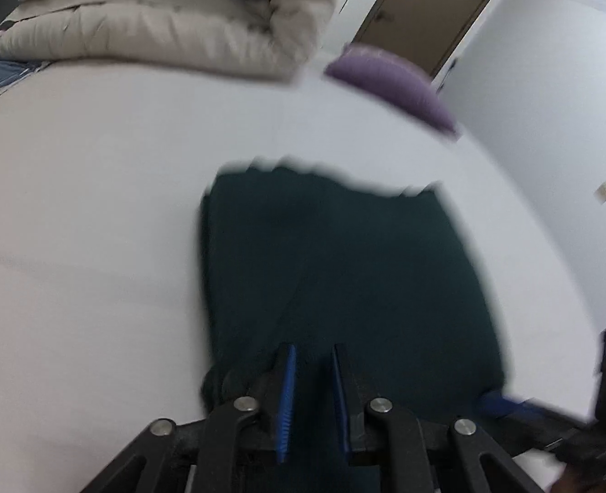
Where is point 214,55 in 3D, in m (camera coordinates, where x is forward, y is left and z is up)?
(0.377, 0.149, 0.326)

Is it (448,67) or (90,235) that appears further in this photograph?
(448,67)

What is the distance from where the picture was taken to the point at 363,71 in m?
0.621

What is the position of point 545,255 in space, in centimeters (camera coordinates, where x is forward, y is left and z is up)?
(50.1, -59.7, -0.2)

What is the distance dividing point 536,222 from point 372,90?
0.618 metres

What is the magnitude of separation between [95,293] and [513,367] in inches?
15.64

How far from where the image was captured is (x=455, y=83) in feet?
7.169

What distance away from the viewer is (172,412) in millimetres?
118

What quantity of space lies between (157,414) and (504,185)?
3.065 ft

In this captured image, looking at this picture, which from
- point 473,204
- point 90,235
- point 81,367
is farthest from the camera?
point 473,204

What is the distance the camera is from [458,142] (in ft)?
2.400

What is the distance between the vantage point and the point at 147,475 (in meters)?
0.043

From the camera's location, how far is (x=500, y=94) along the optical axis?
1598 millimetres

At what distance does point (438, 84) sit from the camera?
7.908 ft

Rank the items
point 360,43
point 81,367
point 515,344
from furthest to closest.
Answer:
point 360,43
point 515,344
point 81,367

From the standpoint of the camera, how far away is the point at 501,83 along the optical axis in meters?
1.575

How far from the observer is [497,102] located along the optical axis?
5.329 ft

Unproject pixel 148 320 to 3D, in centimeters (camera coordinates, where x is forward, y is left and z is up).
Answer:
(14.4, 9.2, -4.2)

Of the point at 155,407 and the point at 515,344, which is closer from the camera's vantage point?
the point at 155,407

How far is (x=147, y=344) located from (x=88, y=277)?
0.063 metres

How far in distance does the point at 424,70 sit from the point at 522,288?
2.960 m

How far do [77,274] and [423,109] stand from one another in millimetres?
801
